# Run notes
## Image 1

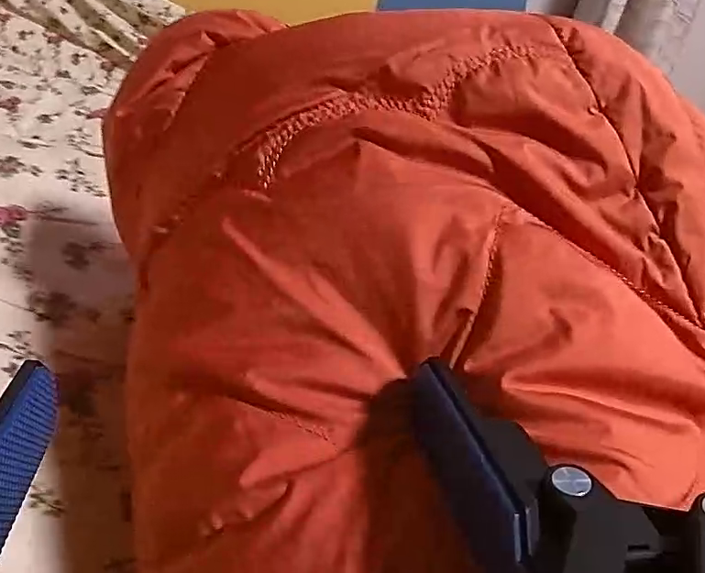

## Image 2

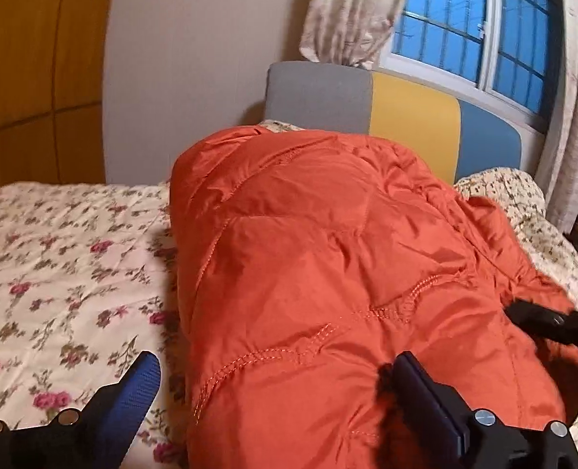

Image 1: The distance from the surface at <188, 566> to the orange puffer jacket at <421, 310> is 7.2 centimeters.
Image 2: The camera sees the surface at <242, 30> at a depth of 115.1 centimeters.
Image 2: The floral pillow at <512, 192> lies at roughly 100.0 centimeters from the camera.
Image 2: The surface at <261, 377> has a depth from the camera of 9.5 centimeters.
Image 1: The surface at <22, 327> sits 22.6 centimeters from the camera.
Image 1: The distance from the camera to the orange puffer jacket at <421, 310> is 12.2 centimeters.
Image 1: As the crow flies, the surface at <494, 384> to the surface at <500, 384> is 0.1 centimeters.
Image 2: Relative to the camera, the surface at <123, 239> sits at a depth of 33.6 centimeters.
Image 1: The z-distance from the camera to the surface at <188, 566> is 10.2 centimeters.
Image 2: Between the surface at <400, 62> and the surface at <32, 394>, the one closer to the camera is the surface at <32, 394>.
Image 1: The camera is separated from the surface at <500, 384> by 11.4 centimeters.
